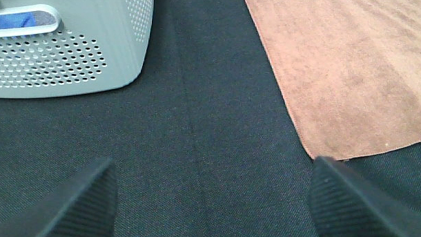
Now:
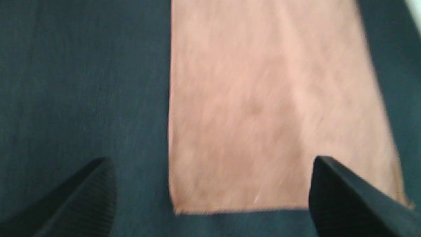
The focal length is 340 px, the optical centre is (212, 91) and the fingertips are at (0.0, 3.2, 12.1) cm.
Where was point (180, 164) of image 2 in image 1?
[307, 134]
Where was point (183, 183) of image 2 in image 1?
[315, 145]
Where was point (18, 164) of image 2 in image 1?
[201, 157]
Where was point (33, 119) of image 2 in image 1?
[200, 130]
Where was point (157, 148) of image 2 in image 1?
[285, 128]
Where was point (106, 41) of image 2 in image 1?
[227, 75]
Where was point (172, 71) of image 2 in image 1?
[277, 78]
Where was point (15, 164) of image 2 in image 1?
[199, 157]
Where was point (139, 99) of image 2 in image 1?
[260, 101]
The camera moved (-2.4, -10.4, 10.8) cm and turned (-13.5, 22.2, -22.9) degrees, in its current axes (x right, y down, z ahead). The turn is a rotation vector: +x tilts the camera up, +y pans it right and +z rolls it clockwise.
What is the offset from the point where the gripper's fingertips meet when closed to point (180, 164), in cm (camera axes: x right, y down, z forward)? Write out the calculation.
Same point in image 1: (307, 134)
Lens distortion: small
With the camera's turn undone = (307, 134) rotated by (13.5, -22.2, 22.9) degrees = (168, 61)
Shift in y = 61 − 164 = -103 px
Pixels from centre = 61 − 91 = -30 px
Depth = (focal length × move down − pixels from centre × move ahead) ÷ shift = (340 × (-10.4) − (-30) × 10.8) ÷ (-103) = (-3536 − (-324)) ÷ (-103) = -3212 ÷ (-103) = 31.2 cm
Right of the camera = (x − centre x) × depth ÷ focal length = (180 − 212) × 31.2 ÷ 340 = -2.9 cm
Down from the camera = (y − centre y) × depth ÷ focal length = (164 − 91) × 31.2 ÷ 340 = 6.7 cm
Offset = (right, down, depth) − fingertips = (-2.9, 6.7, 31.2) − (0.0, 3.2, 12.1) = (-2.9, 3.5, 19.1) cm
Between the fingers? no
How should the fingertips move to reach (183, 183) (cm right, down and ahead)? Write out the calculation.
Same point in image 1: (315, 145)
Lens distortion: small
With the camera's turn undone = (315, 145) rotated by (13.5, -22.2, 22.9) degrees = (170, 73)
Shift in y = 73 − 183 = -110 px
Pixels from centre = 73 − 91 = -18 px
Depth = (focal length × move down − pixels from centre × move ahead) ÷ shift = (340 × (-10.4) − (-18) × 10.8) ÷ (-110) = (-3536 − (-194.4)) ÷ (-110) = -3341.6 ÷ (-110) = 30.4 cm
Right of the camera = (x − centre x) × depth ÷ focal length = (183 − 212) × 30.4 ÷ 340 = -2.6 cm
Down from the camera = (y − centre y) × depth ÷ focal length = (183 − 91) × 30.4 ÷ 340 = 8.2 cm
Offset = (right, down, depth) − fingertips = (-2.6, 8.2, 30.4) − (0.0, 3.2, 12.1) = (-2.6, 5.0, 18.3) cm
Between the fingers? no
